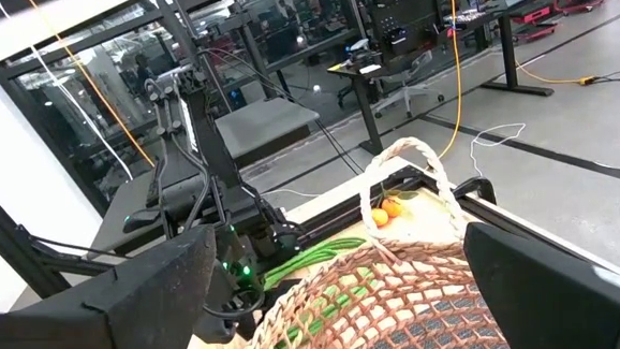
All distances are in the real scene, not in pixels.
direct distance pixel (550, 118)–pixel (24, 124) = 4.21 meters
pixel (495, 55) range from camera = 3.78 meters
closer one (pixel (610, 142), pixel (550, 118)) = pixel (610, 142)
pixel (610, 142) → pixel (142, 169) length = 3.90 meters
